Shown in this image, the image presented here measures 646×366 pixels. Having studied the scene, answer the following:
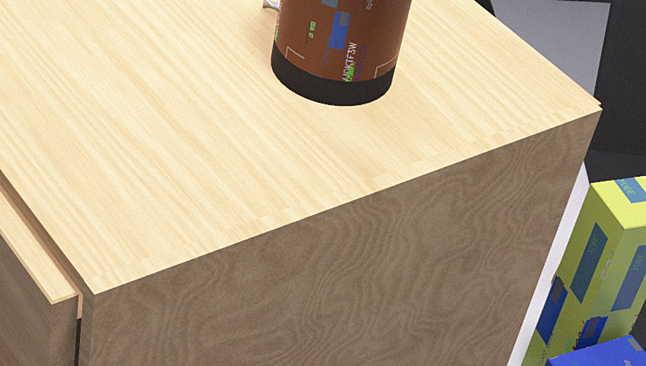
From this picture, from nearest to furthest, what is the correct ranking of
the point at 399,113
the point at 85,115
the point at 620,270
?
1. the point at 85,115
2. the point at 399,113
3. the point at 620,270

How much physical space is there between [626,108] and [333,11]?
629mm

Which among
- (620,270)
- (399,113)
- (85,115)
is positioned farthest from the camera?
(620,270)

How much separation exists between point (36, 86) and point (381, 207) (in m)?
0.168

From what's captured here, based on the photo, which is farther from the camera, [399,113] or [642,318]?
[642,318]

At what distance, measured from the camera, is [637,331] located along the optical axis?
3.353ft

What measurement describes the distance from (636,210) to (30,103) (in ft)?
1.358

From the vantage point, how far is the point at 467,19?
0.722 meters

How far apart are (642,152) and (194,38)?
0.632 metres

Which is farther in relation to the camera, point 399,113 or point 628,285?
point 628,285

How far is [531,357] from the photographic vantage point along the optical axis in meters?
0.964

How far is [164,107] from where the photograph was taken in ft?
2.040

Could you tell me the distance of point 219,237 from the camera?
22.07 inches

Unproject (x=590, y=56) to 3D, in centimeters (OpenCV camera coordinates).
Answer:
(55.0, -26.1, 276.5)

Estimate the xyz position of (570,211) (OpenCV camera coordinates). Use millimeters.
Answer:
(209, 24, 1138)

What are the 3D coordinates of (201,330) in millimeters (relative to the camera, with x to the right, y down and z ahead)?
(-53, 64, 584)

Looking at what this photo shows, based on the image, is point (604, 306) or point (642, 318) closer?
point (604, 306)

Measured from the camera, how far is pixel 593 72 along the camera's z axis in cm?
271.8

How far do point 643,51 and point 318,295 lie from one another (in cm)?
63.7

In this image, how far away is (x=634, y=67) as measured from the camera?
1.175m

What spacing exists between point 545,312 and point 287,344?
1.143 feet

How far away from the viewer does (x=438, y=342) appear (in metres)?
0.728

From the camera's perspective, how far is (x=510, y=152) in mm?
650
